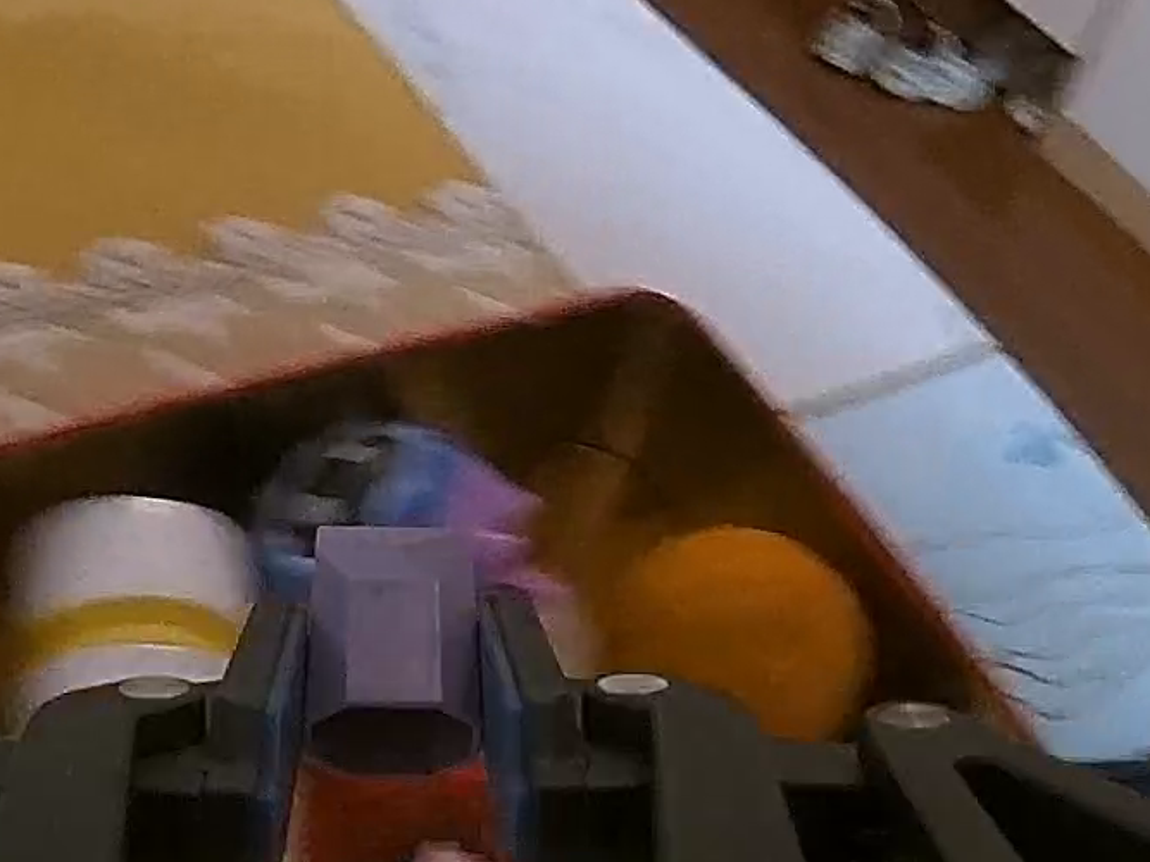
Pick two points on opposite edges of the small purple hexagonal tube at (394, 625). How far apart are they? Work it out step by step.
Physical span ≈ 2.9 cm
Edges: (394, 528), (394, 773)
Span in pixels = 773 - 528 = 245 px
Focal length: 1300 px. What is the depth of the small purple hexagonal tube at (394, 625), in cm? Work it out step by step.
Distance from the camera = focal length × physical span / span in pixels = 1300 × 2.9 / 245 = 15.4 cm
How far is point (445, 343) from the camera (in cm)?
26.0
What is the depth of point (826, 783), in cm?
9.0
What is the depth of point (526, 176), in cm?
40.8
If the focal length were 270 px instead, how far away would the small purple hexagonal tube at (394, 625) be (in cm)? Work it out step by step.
Distance from the camera = focal length × physical span / span in pixels = 270 × 2.9 / 245 = 3.2 cm
